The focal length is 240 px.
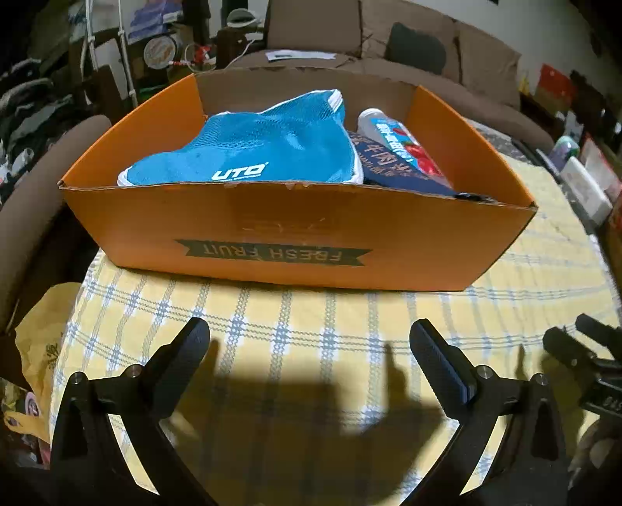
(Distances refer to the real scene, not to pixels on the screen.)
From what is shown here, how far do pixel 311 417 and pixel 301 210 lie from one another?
108mm

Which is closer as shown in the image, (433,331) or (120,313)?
(433,331)

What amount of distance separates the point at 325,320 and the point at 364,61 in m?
1.24

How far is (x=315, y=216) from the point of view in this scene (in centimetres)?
9.5

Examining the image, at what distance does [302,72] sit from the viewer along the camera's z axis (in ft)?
0.76

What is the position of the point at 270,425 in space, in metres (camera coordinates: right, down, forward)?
(-0.021, 0.095, 0.105)

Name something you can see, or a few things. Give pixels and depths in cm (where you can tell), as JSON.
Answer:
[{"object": "dark blue packet", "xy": [393, 169], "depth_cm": 14.8}, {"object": "yellow bag", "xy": [43, 335]}, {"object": "brown chair", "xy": [35, 187]}, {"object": "orange cardboard box", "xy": [296, 238], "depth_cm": 10.8}, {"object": "yellow checked tablecloth", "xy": [311, 323], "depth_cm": 14.3}, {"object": "blue UTO mesh pouch", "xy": [264, 152]}]

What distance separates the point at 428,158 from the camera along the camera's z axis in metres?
0.19

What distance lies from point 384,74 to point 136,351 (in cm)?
112.2

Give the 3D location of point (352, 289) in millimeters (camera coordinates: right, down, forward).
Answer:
(29, 26, 158)

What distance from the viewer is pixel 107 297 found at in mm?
140

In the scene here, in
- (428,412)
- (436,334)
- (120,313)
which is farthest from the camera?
(120,313)

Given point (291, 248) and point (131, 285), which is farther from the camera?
point (131, 285)

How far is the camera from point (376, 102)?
256 millimetres

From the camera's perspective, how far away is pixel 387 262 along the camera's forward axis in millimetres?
124

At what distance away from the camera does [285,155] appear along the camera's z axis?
14.8 centimetres

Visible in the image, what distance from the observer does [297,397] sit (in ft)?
0.38

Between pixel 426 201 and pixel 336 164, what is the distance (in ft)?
0.18
